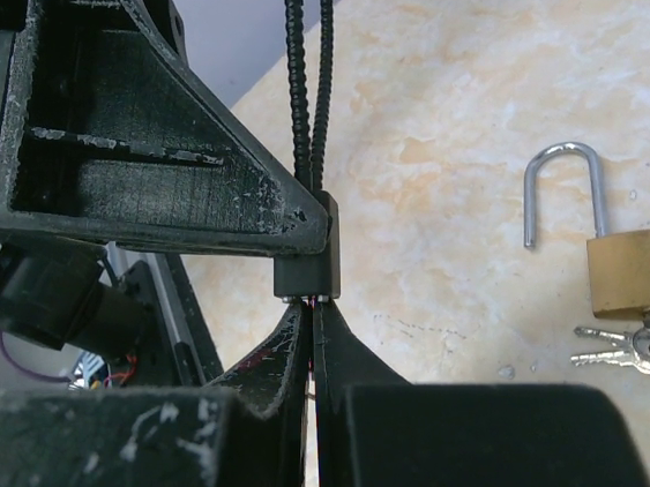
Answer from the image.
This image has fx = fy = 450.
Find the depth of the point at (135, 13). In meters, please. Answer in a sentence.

The point at (135, 13) sits 0.118 meters from the camera.

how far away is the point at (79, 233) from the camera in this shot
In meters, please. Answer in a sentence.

From where the picture was taken, the point at (79, 233) is about 0.112 meters away.

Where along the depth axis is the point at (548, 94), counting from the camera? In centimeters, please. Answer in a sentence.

In camera coordinates, the point at (548, 94) has a depth of 33.6 centimeters.

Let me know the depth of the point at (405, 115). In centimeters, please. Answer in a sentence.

From the viewpoint of this photo, the point at (405, 115) is 41.3 centimeters away.

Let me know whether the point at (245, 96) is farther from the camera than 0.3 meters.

Yes.

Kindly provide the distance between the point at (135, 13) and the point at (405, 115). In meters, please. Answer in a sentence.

The real-world distance between the point at (135, 13) and the point at (405, 115) is approximately 0.325 meters.

